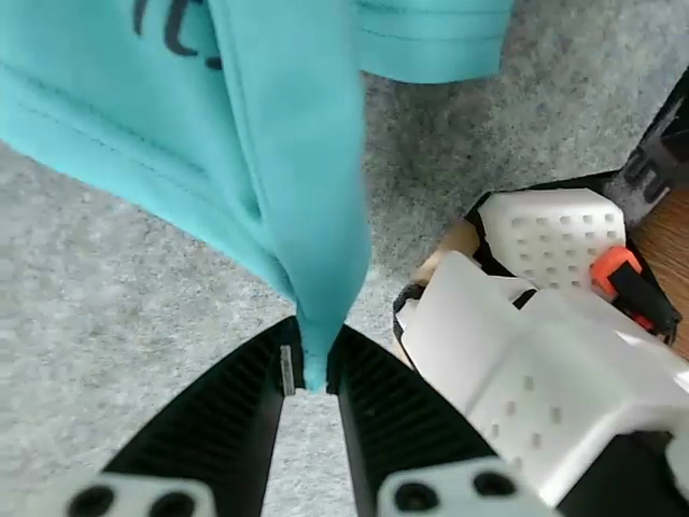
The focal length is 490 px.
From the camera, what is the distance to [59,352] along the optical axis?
18.0 centimetres

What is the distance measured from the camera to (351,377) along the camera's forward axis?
0.353ft

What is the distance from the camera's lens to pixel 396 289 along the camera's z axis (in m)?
0.204

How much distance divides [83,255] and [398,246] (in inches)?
4.49

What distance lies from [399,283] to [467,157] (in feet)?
0.186

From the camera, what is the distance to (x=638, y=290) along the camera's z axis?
19.6 cm

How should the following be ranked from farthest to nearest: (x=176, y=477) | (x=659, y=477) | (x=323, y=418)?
(x=323, y=418)
(x=659, y=477)
(x=176, y=477)

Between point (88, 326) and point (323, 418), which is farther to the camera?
point (323, 418)

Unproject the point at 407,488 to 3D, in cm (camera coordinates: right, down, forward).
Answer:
(1.1, 3.5, 7.3)

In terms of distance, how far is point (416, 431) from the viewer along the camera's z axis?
0.293ft

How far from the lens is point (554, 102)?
0.601 feet

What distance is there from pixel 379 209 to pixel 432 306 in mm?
42

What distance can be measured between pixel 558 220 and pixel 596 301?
35 millimetres

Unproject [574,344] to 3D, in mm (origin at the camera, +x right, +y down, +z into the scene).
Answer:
(64, 24, 130)

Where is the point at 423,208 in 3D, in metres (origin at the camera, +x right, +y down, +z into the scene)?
(0.036, -0.017, 0.190)

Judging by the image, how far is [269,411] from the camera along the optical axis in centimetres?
10.5

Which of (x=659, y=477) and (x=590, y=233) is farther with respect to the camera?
(x=590, y=233)

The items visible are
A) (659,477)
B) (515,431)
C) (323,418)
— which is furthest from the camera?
(323,418)

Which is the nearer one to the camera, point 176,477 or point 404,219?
point 176,477

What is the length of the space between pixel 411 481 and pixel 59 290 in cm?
14.3

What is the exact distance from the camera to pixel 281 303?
0.195 metres

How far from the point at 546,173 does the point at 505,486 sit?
14.9cm

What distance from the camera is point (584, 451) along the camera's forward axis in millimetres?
117
